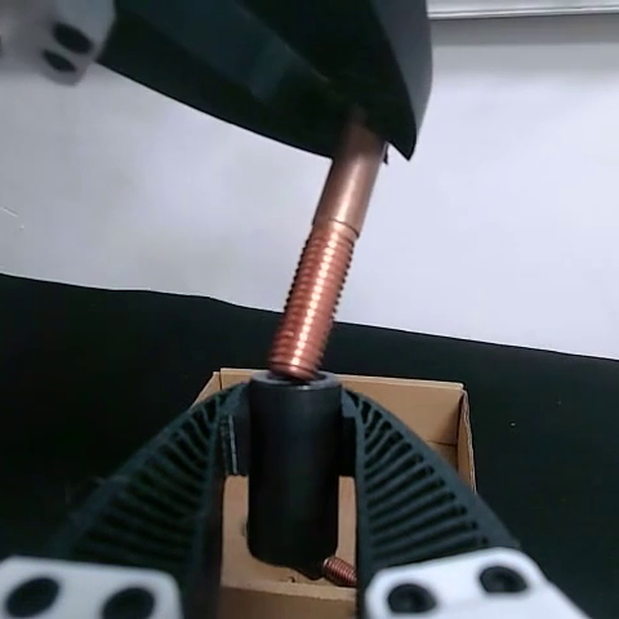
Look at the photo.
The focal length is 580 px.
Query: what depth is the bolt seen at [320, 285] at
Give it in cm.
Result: 12.8 centimetres, roughly.
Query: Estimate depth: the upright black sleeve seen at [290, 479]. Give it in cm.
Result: Maybe 12.2 centimetres.
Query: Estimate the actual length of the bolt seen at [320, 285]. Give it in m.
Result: Maybe 0.057 metres.
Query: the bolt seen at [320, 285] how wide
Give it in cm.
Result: 1.1 centimetres
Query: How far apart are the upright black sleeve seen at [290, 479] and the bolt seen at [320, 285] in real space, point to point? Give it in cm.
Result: Looks like 4.2 centimetres.
